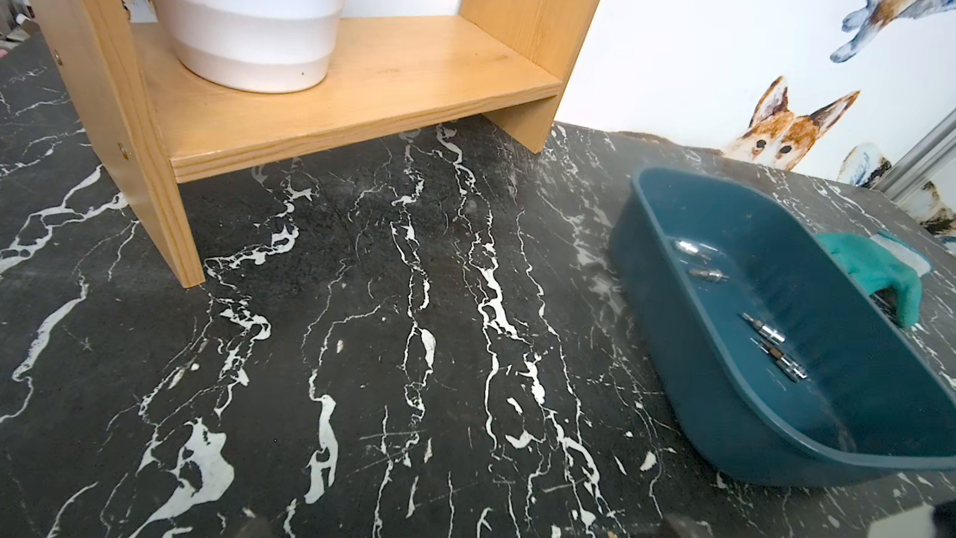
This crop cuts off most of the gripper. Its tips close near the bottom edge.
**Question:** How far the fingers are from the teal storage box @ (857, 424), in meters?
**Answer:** 0.332 meters

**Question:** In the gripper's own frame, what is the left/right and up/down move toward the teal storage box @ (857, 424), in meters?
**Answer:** right: 0.273 meters, down: 0.108 meters

